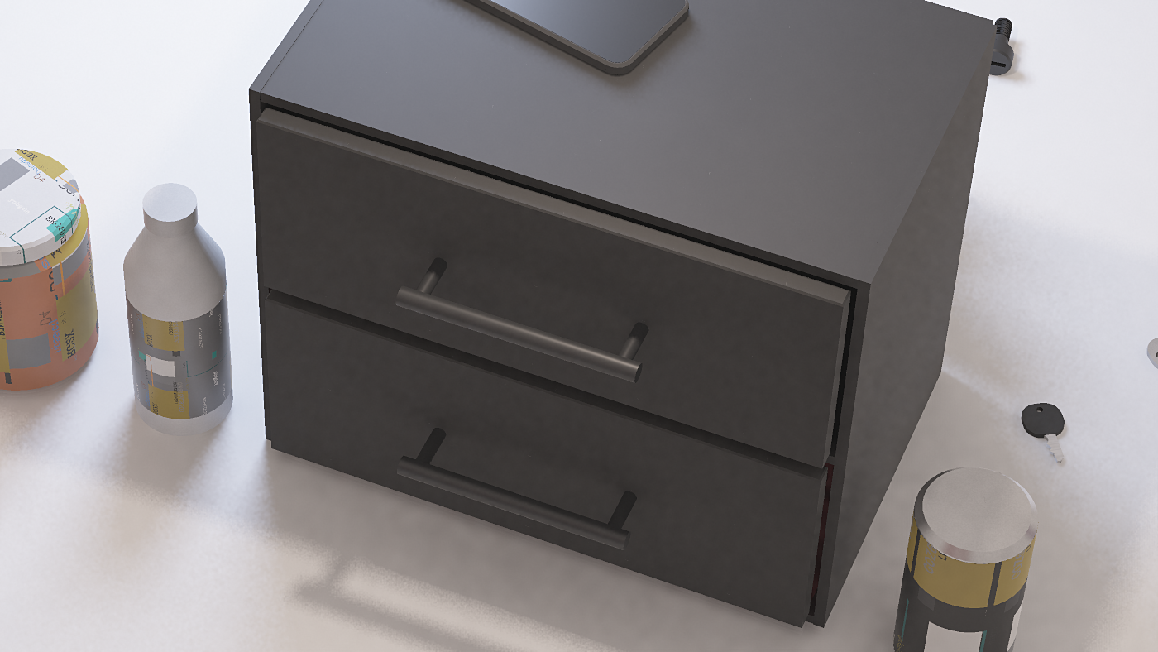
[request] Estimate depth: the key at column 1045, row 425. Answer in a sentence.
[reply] In this image, the depth of the key at column 1045, row 425 is roughly 207 cm.
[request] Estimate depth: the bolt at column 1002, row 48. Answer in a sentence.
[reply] In this image, the depth of the bolt at column 1002, row 48 is roughly 227 cm.
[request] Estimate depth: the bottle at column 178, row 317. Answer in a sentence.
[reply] In this image, the depth of the bottle at column 178, row 317 is roughly 198 cm.
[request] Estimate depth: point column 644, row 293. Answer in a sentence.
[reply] In this image, the depth of point column 644, row 293 is roughly 182 cm.
